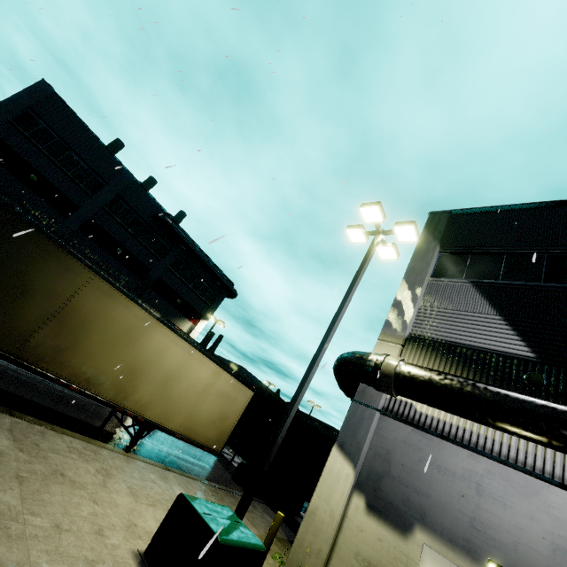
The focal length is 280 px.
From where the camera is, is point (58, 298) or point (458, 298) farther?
point (458, 298)

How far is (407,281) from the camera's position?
39.8ft

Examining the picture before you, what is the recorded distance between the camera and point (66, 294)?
23.3 ft

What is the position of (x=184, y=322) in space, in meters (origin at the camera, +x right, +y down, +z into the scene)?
(-11.23, 4.48, 32.22)

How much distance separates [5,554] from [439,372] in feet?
29.5

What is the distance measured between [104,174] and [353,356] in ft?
89.6

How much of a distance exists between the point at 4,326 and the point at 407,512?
10838mm

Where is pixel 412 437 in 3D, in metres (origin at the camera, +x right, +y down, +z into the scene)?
(3.88, 4.62, 8.52)

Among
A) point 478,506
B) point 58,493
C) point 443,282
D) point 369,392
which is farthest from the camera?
point 443,282

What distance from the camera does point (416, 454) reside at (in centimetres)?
819

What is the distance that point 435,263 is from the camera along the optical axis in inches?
485

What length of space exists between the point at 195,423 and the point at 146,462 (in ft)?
5.80

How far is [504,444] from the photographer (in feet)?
24.3

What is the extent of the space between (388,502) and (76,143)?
103 ft

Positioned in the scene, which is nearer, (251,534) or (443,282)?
(251,534)

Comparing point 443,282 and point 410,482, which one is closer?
point 410,482

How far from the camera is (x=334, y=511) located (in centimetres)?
811

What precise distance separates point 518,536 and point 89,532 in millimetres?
8673

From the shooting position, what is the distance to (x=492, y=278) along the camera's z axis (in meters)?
10.7

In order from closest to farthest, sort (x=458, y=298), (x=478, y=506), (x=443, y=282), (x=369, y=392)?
(x=478, y=506) → (x=369, y=392) → (x=458, y=298) → (x=443, y=282)

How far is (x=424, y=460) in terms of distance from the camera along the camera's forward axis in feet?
26.3

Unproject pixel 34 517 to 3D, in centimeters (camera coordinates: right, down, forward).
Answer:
(-364, 342, 413)

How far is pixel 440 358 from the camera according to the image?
31.5ft
